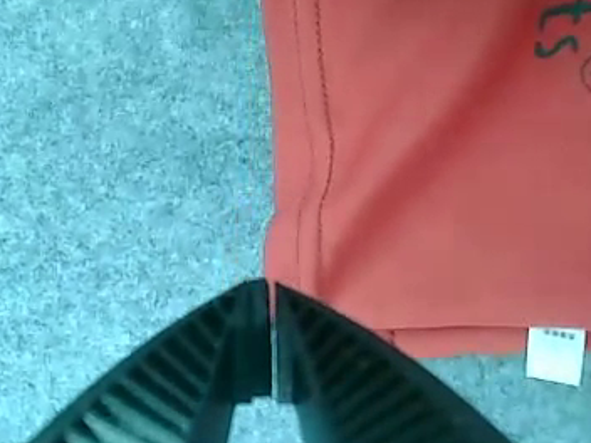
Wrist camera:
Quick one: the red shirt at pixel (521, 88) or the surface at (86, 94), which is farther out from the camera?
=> surface at (86, 94)
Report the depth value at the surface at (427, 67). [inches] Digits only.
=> 7
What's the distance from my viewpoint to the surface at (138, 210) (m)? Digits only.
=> 0.25
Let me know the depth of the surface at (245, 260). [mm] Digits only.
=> 244
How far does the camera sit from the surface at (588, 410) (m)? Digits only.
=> 0.23
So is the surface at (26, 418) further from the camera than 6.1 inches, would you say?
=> yes
